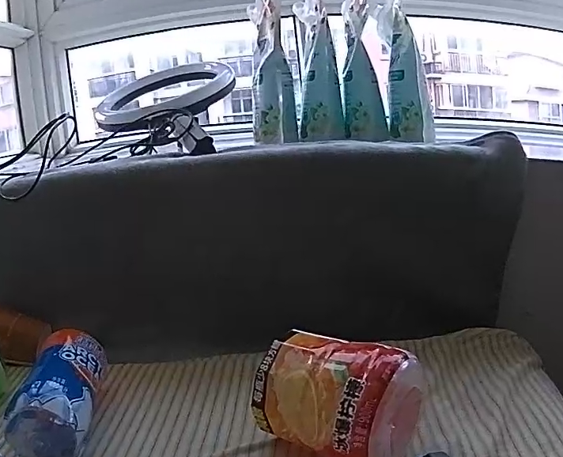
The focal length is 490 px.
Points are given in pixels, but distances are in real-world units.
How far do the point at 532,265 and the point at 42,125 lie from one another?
47.05 inches

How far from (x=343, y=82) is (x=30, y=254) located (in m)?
0.457

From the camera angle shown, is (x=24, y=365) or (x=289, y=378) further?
(x=24, y=365)

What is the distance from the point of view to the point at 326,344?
1.026 feet

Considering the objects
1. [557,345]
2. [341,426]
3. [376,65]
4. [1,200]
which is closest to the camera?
[341,426]

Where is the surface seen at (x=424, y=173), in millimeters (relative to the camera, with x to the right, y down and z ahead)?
(144, -58, 474)

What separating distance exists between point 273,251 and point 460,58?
100.5 cm

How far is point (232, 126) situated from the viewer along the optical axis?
3.834ft

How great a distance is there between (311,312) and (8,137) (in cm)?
101.3

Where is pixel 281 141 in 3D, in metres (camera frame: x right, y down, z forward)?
(0.001, -0.116, 0.639)

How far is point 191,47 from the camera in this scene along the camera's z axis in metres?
1.237

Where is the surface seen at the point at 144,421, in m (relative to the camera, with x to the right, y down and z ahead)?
(-0.109, 0.154, 0.358)

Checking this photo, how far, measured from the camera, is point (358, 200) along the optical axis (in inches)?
19.01

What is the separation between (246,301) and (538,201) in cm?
33.7

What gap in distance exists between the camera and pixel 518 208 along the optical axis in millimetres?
474

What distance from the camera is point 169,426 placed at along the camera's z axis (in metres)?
0.352

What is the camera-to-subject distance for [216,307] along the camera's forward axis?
0.501m

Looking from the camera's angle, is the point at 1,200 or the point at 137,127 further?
the point at 137,127

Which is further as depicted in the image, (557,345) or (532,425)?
(557,345)

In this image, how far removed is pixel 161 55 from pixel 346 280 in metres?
0.988

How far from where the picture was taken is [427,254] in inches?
19.32

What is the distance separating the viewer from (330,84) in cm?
63.1

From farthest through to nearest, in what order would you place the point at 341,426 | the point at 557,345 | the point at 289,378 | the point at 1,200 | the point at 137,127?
1. the point at 137,127
2. the point at 557,345
3. the point at 1,200
4. the point at 289,378
5. the point at 341,426
